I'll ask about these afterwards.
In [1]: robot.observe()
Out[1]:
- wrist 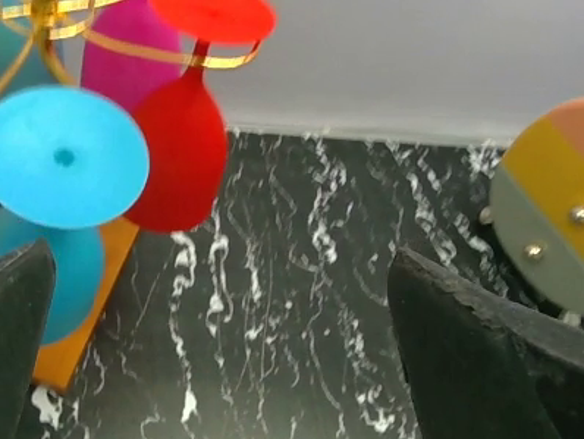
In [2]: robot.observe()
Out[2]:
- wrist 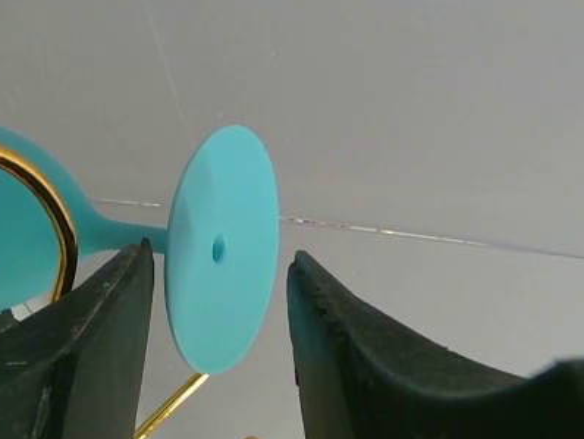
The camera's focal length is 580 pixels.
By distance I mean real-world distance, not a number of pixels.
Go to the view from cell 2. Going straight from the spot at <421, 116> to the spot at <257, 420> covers 18 inches.
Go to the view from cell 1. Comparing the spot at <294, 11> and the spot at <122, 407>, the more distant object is the spot at <294, 11>.
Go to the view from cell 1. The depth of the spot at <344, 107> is 32 inches.
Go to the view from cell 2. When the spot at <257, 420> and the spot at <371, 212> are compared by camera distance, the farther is the spot at <257, 420>.
